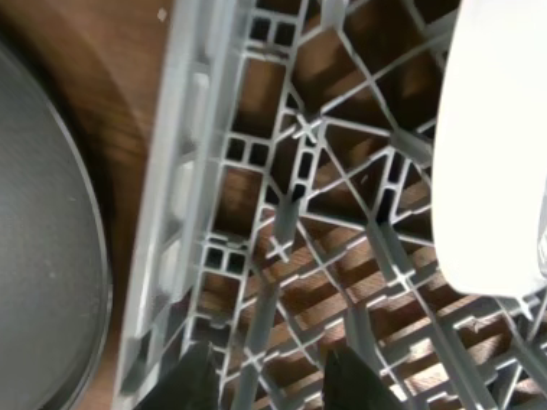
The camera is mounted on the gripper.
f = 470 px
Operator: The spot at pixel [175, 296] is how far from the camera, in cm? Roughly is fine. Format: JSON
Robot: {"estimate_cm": 24}
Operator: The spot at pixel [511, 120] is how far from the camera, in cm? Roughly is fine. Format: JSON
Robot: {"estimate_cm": 11}
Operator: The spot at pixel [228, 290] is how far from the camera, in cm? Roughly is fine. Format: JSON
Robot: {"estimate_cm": 30}
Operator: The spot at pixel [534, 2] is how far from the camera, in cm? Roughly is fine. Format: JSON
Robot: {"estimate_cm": 10}
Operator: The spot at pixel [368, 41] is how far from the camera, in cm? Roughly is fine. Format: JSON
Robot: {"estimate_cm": 26}
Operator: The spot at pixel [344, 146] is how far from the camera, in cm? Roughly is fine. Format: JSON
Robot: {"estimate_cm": 27}
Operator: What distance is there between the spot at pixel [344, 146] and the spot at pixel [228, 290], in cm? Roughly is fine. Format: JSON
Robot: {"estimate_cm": 11}
